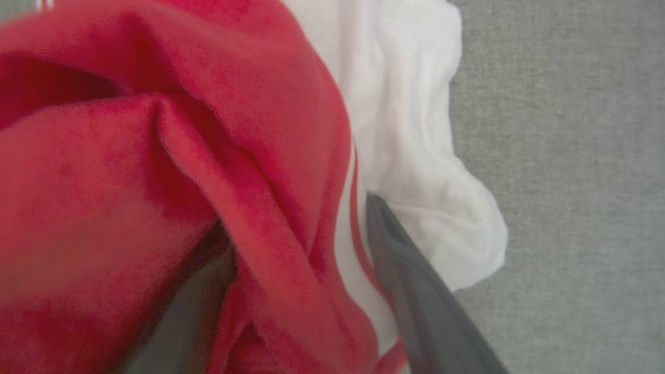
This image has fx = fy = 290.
The point at column 494, row 167 has a depth from the camera of 10 cm.
The point at column 579, row 268 has a depth from the camera of 10 cm.
From the viewpoint of this photo, the point at column 376, row 28 is 10 cm away.
In camera coordinates, the point at column 512, row 306 has a depth of 11 cm.
